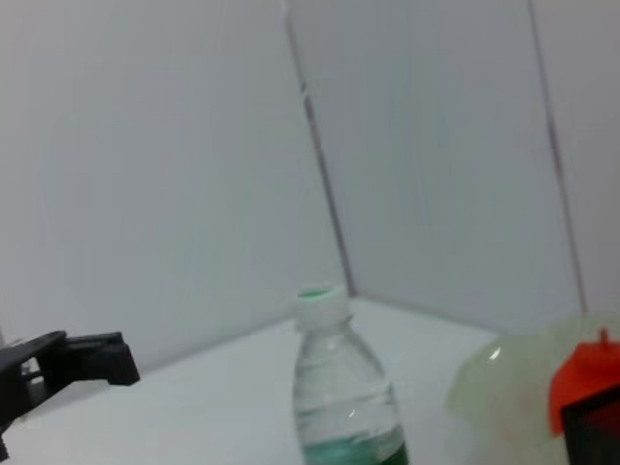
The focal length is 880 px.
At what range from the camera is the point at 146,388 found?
3.087 feet

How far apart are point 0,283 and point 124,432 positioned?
0.219 metres

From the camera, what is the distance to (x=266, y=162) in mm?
1043

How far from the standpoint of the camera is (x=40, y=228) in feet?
3.081

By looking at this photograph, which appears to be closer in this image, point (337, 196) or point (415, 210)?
point (415, 210)

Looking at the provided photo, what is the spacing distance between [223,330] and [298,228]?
150 millimetres

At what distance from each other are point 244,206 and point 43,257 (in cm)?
22.8

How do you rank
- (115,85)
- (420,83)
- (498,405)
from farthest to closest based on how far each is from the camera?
(115,85)
(420,83)
(498,405)

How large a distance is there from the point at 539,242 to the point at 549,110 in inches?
4.96

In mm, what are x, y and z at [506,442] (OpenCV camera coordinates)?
(138, 147, 617)

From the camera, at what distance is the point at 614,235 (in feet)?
2.281

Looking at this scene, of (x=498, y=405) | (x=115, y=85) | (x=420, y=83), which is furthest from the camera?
(x=115, y=85)

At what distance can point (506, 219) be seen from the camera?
806 mm

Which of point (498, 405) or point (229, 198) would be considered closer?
point (498, 405)

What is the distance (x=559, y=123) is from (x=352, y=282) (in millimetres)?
446

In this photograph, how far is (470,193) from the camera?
0.840 m

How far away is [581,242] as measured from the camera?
731 millimetres

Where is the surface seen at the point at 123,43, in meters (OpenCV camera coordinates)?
(-0.200, -0.204, 0.960)

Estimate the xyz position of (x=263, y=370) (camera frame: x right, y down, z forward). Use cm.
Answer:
(-4.8, 14.2, 91.1)

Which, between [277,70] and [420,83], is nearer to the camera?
[420,83]

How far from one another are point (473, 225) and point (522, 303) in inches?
3.52

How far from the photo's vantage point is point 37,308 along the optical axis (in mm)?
946

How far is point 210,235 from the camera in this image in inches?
40.17
